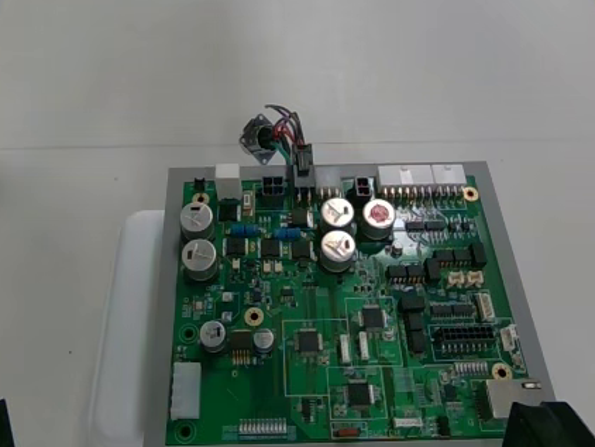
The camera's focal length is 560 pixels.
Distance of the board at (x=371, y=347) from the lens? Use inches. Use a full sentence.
Relative to the camera, the board at (x=371, y=347) sits at a depth of 10.7 in.

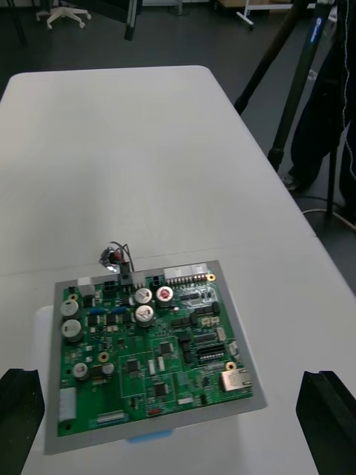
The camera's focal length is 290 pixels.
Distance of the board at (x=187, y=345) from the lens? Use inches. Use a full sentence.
Relative to the camera, the board at (x=187, y=345) sits at a depth of 11.3 in.

